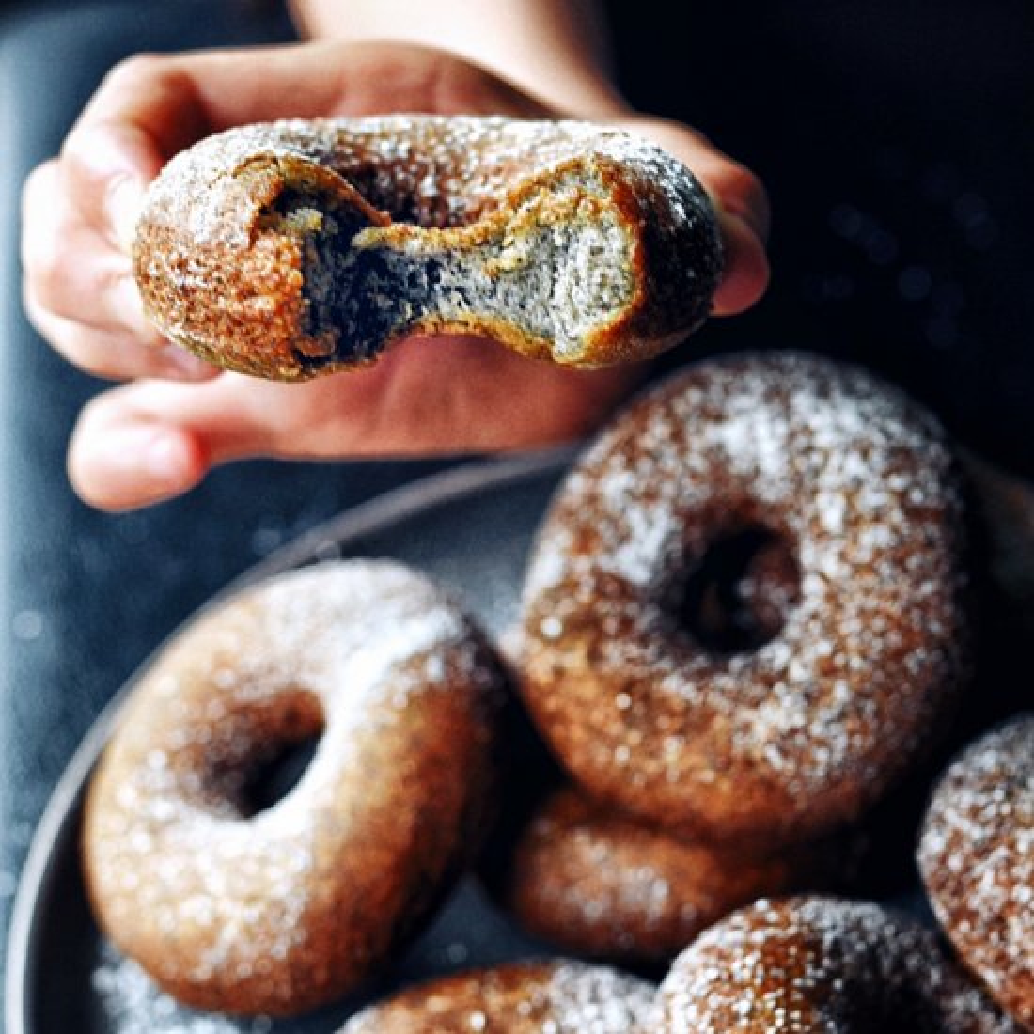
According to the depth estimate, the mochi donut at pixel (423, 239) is 32.3 cm from the camera.
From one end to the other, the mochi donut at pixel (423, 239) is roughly 7.8 cm.
